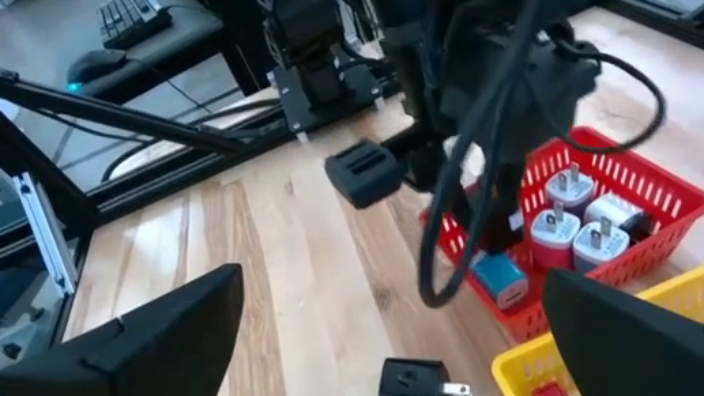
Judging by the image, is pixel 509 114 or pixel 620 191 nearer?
pixel 509 114

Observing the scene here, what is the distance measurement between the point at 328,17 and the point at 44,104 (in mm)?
321

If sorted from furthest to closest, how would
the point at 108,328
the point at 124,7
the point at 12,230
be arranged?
the point at 124,7 → the point at 12,230 → the point at 108,328

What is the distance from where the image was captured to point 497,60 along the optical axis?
216 millimetres

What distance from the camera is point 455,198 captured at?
291mm

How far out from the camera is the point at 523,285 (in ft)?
1.005

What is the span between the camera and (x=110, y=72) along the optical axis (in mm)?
818

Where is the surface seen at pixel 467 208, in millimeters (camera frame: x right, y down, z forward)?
(78, 8, 299)

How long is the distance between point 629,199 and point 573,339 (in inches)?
10.94

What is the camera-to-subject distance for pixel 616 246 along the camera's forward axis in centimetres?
28.5

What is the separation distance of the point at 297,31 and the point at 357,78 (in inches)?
4.62

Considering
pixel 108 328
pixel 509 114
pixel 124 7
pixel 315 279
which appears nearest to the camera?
pixel 108 328

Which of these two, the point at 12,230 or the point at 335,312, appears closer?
the point at 335,312

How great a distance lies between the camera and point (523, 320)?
0.256m

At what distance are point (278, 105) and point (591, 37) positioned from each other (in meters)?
0.401

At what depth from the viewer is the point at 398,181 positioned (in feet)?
0.828

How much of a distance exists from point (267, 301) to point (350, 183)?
197 mm

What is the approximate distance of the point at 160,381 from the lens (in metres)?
0.070

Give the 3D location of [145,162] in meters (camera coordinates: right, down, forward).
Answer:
(-0.304, -0.052, 0.651)

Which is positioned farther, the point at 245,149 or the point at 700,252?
the point at 245,149

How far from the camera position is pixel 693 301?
0.797 feet

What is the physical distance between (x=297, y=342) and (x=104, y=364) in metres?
0.311

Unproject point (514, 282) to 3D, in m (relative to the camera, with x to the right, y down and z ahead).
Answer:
(0.111, 0.058, 0.300)
